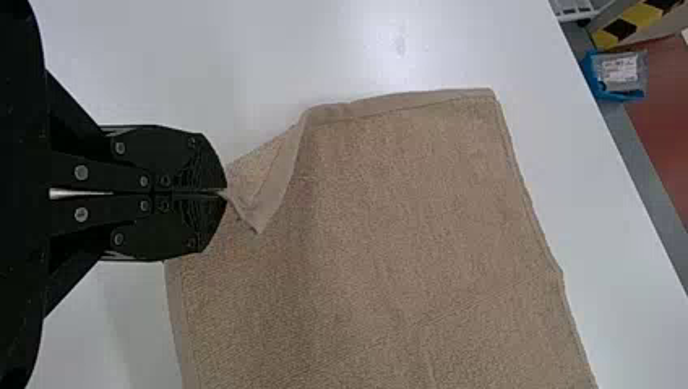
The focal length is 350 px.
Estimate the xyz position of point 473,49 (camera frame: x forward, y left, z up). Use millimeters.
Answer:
(371, -137, 153)

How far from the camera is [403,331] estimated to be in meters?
0.269

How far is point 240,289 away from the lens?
0.243m

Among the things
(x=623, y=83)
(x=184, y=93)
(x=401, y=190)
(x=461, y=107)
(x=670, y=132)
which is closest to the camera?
(x=184, y=93)

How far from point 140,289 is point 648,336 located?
46.8 centimetres

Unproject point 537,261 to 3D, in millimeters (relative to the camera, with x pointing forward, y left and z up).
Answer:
(330, -183, -65)

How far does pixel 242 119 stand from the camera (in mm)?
272

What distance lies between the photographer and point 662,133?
1.826 m

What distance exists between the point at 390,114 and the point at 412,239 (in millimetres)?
112

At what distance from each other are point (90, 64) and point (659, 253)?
57.5cm

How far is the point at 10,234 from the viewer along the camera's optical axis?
0.088 m

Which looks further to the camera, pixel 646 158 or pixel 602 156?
pixel 646 158

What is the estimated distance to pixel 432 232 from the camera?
30.0 cm

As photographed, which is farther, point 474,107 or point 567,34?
point 567,34

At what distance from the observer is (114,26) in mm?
257

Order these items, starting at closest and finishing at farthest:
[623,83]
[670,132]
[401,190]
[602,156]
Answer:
[401,190]
[602,156]
[623,83]
[670,132]

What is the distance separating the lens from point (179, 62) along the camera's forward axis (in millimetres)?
266

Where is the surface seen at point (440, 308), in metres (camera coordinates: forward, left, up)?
(0.285, -0.078, -0.094)

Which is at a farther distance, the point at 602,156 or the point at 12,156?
the point at 602,156

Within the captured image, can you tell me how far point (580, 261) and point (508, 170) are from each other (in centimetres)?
11.7

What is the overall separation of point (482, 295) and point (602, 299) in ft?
0.486

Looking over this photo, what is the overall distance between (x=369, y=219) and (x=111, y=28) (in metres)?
0.241

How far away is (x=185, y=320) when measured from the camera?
8.98 inches
